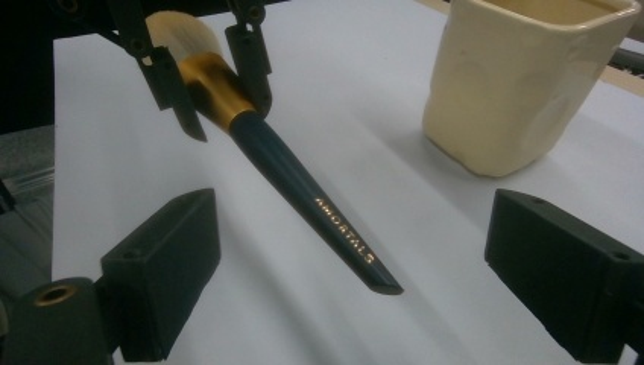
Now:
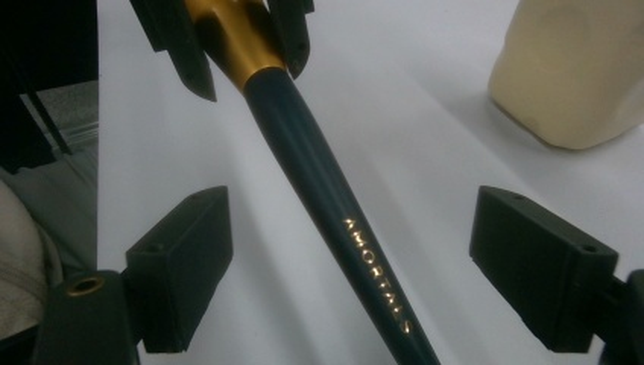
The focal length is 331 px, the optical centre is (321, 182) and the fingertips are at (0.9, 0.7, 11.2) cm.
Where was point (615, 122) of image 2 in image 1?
[525, 151]
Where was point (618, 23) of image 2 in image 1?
[510, 73]
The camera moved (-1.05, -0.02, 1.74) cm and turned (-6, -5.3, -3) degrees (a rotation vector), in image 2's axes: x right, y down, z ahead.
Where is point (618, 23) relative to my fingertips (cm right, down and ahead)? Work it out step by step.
Same point in image 1: (510, 73)
Lens distortion: small
Without the rotation = (510, 73) rotated by (6, 5.3, 3) degrees = (569, 37)
Parallax in x = 569 - 618 = -49 px
Pixels from centre = 569 - 321 = 248 px
Depth = (focal length × move right - pixels from centre × move ahead) / parallax = (331 × (-1.05) - 248 × 1.74) / (-49) = (-347.55 - 431.52) / (-49) = -779.07 / (-49) = 15.9 cm
Right of the camera = (x - centre x) × depth / focal length = (618 - 321) × 15.9 / 331 = 14.3 cm
Down from the camera = (y - centre y) × depth / focal length = (23 - 182) × 15.9 / 331 = -7.6 cm
Offset = (right, down, depth) - fingertips = (14.3, -7.6, 15.9) - (0.9, 0.7, 11.2) = (13.4, -8.3, 4.7) cm
Would closing now pinch that exact spot? no
